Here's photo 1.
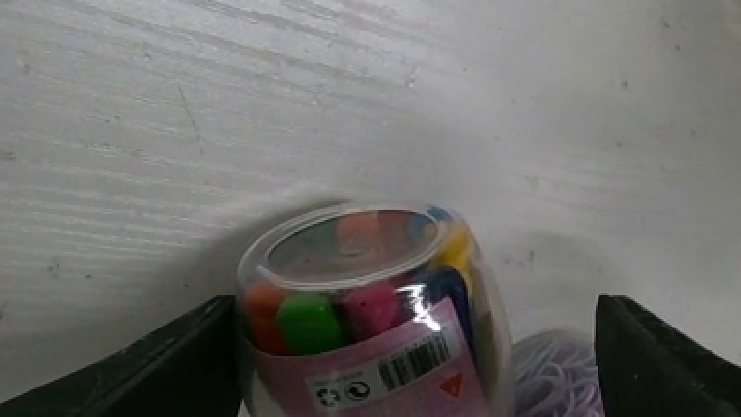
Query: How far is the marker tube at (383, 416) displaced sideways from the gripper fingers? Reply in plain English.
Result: For the marker tube at (383, 416): 0.5 centimeters left.
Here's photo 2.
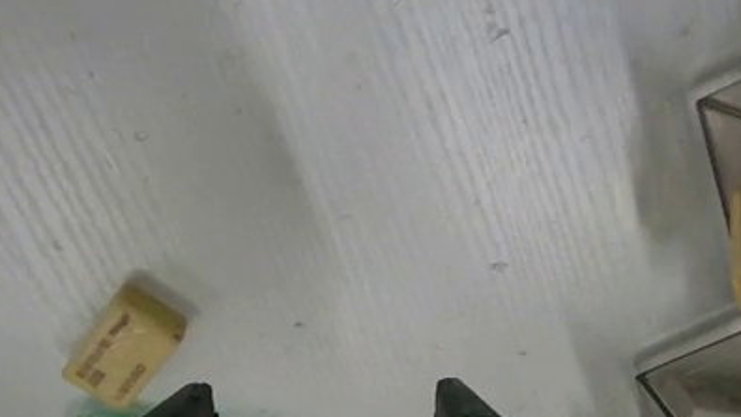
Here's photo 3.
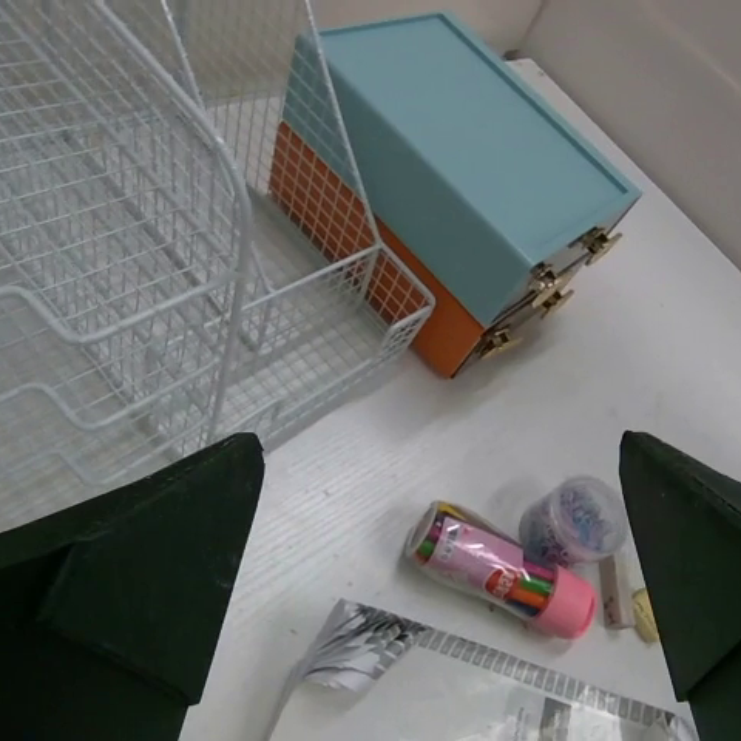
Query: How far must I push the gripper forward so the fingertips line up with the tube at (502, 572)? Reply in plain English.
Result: About 6.5 centimeters.
